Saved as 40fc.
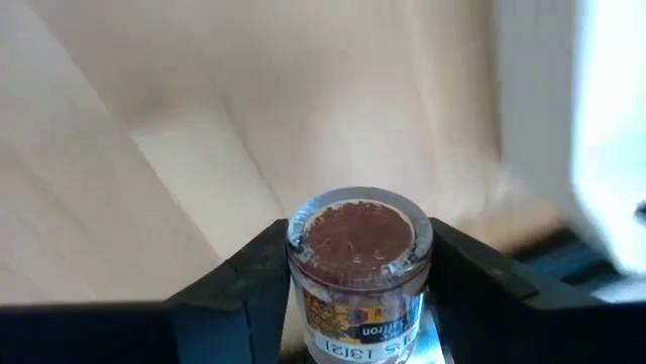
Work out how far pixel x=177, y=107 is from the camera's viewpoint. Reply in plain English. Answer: The picture puts pixel x=177, y=107 at a depth of 6.1 in.
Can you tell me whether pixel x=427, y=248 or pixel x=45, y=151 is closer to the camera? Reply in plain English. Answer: Measured from the camera, the closer of pixel x=427, y=248 and pixel x=45, y=151 is pixel x=427, y=248.
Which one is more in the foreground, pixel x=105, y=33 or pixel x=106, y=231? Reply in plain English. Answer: Of pixel x=105, y=33 and pixel x=106, y=231, the lower depth value goes to pixel x=105, y=33.
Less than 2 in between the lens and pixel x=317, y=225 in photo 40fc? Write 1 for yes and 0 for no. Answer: 0
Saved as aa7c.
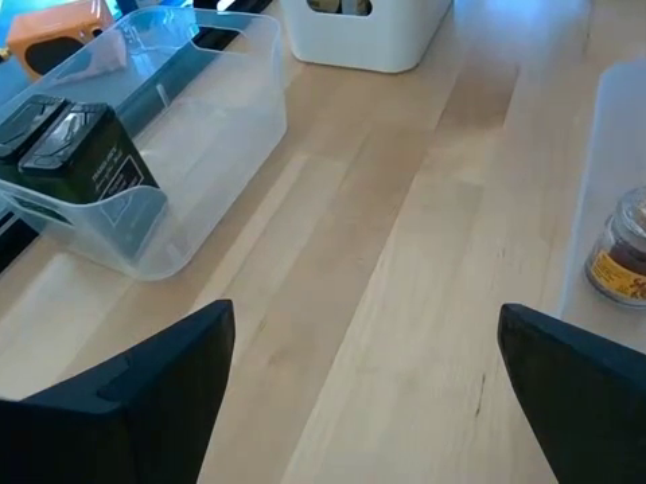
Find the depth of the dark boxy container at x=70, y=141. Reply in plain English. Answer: In camera coordinates, the dark boxy container at x=70, y=141 has a depth of 9.2 in.
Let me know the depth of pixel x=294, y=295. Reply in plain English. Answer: Seen from the camera, pixel x=294, y=295 lies at a depth of 10.3 in.
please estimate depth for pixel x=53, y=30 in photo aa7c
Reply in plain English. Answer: The z-distance from the camera to pixel x=53, y=30 in photo aa7c is 76.9 in.
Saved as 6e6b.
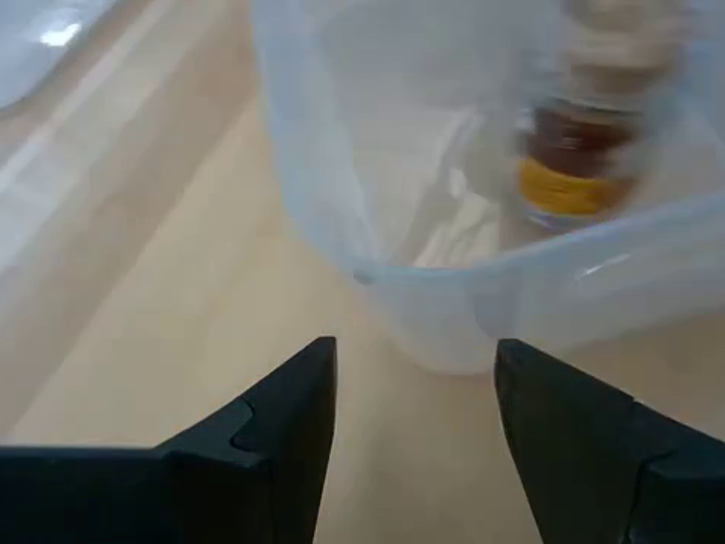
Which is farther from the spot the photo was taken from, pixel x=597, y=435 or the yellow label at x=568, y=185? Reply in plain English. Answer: Of pixel x=597, y=435 and the yellow label at x=568, y=185, the one sitting further away is the yellow label at x=568, y=185.
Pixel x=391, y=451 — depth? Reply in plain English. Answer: The distance between the lens and pixel x=391, y=451 is 5.4 in.
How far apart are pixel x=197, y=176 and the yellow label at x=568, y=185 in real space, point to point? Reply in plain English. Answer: A string stretched from pixel x=197, y=176 to the yellow label at x=568, y=185 would measure 5.4 in.
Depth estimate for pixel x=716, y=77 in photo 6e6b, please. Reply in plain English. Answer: The camera is separated from pixel x=716, y=77 in photo 6e6b by 6.9 in.
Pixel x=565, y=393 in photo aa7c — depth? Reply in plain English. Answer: As far as I can tell, pixel x=565, y=393 in photo aa7c is 3.1 in from the camera.
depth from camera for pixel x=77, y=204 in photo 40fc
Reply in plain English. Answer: Pixel x=77, y=204 in photo 40fc lies at roughly 6.5 in from the camera.
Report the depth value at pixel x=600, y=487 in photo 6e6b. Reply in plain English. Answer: The scene depth at pixel x=600, y=487 in photo 6e6b is 2.6 in.
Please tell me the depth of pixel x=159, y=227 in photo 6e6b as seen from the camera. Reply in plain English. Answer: From the lens, pixel x=159, y=227 in photo 6e6b is about 7.4 in away.
